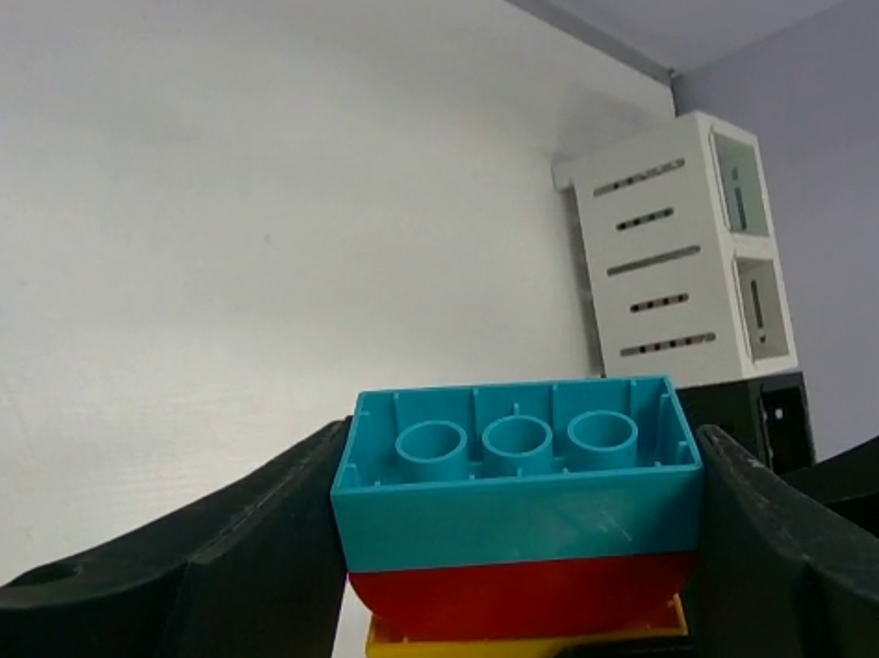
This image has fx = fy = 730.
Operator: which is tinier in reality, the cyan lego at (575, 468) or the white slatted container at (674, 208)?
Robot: the cyan lego
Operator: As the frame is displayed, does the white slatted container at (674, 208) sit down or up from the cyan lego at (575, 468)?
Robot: up
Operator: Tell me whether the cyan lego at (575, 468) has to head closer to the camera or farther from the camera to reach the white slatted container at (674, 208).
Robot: farther
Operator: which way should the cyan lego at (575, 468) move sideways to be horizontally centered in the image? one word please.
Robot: left
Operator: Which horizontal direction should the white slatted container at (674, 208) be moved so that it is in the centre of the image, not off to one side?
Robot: left
